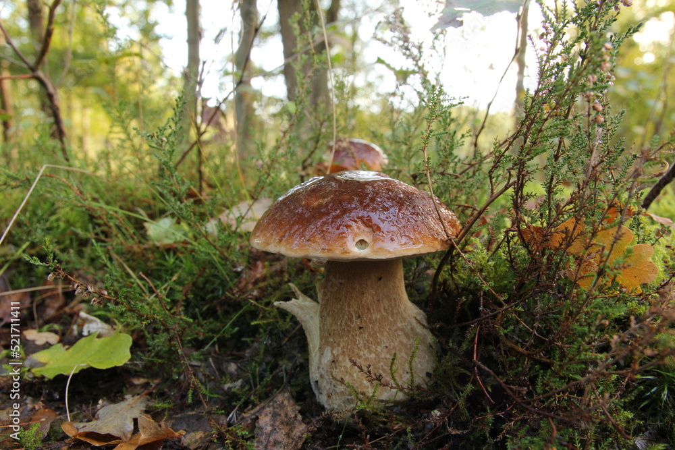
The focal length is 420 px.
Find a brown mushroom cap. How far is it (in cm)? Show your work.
Pixel: (354, 219)
Edges: (258, 221), (455, 217)
Size in the image = sqrt((455 - 258)^2 + (221 - 217)^2) = 197 px
Actual size: about 10.6 cm
Distance = focal length * actual size / size in the image = 420 * 10.6 / 197 = 22.6 cm
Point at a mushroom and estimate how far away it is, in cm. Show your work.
Pixel: (360, 280)
Edges: (347, 171), (372, 397)
Size in the image = sqrt((372 - 347)^2 + (397 - 171)^2) = 227 px
Actual size: about 14.0 cm
Distance = focal length * actual size / size in the image = 420 * 14.0 / 227 = 25.9 cm
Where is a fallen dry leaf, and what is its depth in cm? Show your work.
Pixel: (595, 254)
Edges: (522, 229), (657, 271)
Size in the image = sqrt((657 - 522)^2 + (271 - 229)^2) = 141 px
Actual size: about 7.2 cm
Distance = focal length * actual size / size in the image = 420 * 7.2 / 141 = 21.4 cm
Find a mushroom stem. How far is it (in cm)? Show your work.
Pixel: (368, 334)
Edges: (368, 261), (368, 397)
Size in the image = 397 - 261 = 136 px
Actual size: about 8.6 cm
Distance = focal length * actual size / size in the image = 420 * 8.6 / 136 = 26.6 cm
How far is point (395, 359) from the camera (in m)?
0.265
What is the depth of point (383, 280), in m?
0.268
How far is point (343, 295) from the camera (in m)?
0.270
